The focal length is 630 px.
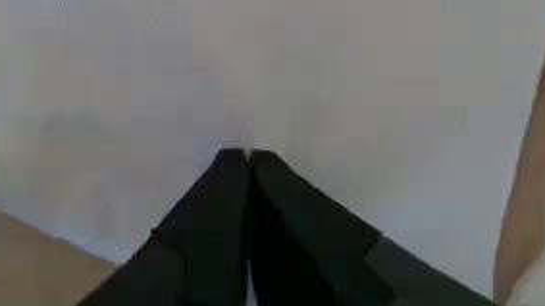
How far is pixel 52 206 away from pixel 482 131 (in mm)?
79

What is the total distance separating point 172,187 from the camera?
0.108 m

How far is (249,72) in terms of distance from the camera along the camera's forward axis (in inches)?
4.39

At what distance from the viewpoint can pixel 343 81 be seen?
11.6 centimetres

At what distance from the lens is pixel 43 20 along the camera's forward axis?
10.2cm

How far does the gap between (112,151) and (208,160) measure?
0.66 inches

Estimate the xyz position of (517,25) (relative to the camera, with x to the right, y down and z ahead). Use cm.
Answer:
(4.7, -2.5, 12.5)

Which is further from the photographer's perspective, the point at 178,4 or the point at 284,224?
the point at 178,4

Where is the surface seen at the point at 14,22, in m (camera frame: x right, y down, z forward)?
(-0.044, -0.022, 0.101)

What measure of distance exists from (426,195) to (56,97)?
0.068 metres

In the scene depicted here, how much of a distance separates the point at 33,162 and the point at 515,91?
89 millimetres

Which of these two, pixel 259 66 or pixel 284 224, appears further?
pixel 259 66

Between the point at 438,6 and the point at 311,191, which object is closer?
the point at 311,191

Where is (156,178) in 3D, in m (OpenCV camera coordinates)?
(-0.020, 0.004, 0.107)

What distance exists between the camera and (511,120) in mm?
123

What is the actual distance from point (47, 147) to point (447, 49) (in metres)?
0.075

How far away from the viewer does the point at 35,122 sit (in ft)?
0.332

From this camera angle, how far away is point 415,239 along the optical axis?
118 millimetres

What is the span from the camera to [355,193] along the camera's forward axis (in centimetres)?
11.5

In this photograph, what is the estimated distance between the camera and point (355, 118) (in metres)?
0.116

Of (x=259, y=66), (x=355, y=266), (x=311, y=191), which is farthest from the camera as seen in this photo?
(x=259, y=66)

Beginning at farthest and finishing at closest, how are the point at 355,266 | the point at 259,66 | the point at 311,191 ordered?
the point at 259,66 > the point at 311,191 > the point at 355,266
